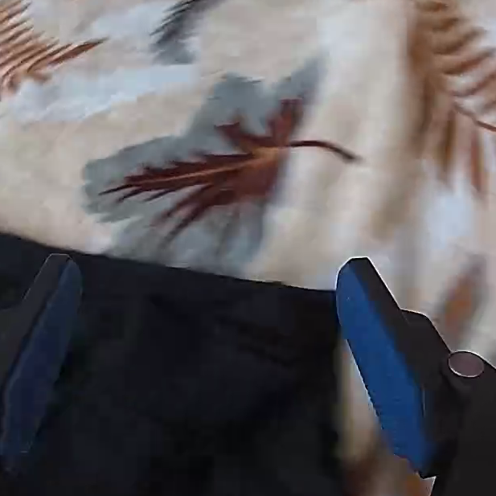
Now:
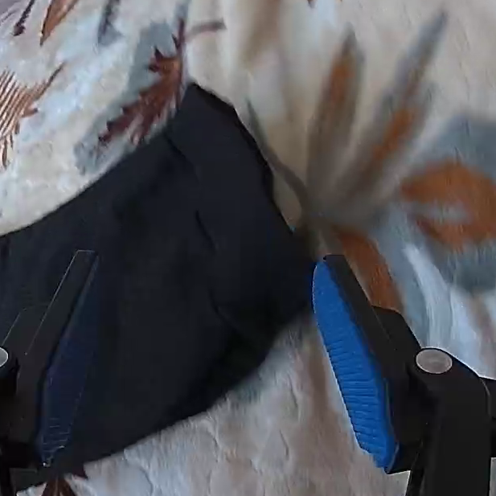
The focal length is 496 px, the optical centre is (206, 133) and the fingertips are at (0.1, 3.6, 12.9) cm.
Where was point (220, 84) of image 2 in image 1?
[332, 229]
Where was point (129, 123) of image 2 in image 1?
[174, 187]
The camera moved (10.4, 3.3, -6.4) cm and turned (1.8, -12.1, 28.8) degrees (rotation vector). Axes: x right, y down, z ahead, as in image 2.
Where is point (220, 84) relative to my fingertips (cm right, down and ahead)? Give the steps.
Match in image 1: (332, 229)
Lens distortion: small
Without the rotation = (332, 229) rotated by (-1.8, 12.1, -28.8) degrees = (487, 147)
Shift in x = 487 − 220 = 267 px
Pixels from centre = 487 − 206 = 281 px
Depth = (focal length × move right − pixels from centre × move ahead) / shift = (496 × 10.4 − 281 × (-6.4)) / 267 = (5158.4 − (-1798.4)) / 267 = 6956.8 / 267 = 26.1 cm
Right of the camera = (x − centre x) × depth / focal length = (220 − 206) × 26.1 / 496 = 0.7 cm
Down from the camera = (y − centre y) × depth / focal length = (84 − 133) × 26.1 / 496 = -2.6 cm
Offset = (right, down, depth) − fingertips = (0.7, -2.6, 26.1) − (0.1, 3.6, 12.9) = (0.6, -6.2, 13.2) cm
Between the fingers? no
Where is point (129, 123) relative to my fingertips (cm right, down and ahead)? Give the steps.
Match in image 1: (174, 187)
Lens distortion: small
Without the rotation = (174, 187) rotated by (-1.8, 12.1, -28.8) degrees = (310, 186)
Shift in x = 310 − 129 = 181 px
Pixels from centre = 310 − 206 = 104 px
Depth = (focal length × move right − pixels from centre × move ahead) / shift = (496 × 10.4 − 104 × (-6.4)) / 181 = (5158.4 − (-665.6)) / 181 = 5824 / 181 = 32.2 cm
Right of the camera = (x − centre x) × depth / focal length = (129 − 206) × 32.2 / 496 = -5.0 cm
Down from the camera = (y − centre y) × depth / focal length = (123 − 133) × 32.2 / 496 = -0.6 cm
Offset = (right, down, depth) − fingertips = (-5.0, -0.6, 32.2) − (0.1, 3.6, 12.9) = (-5.1, -4.2, 19.3) cm
Between the fingers? no
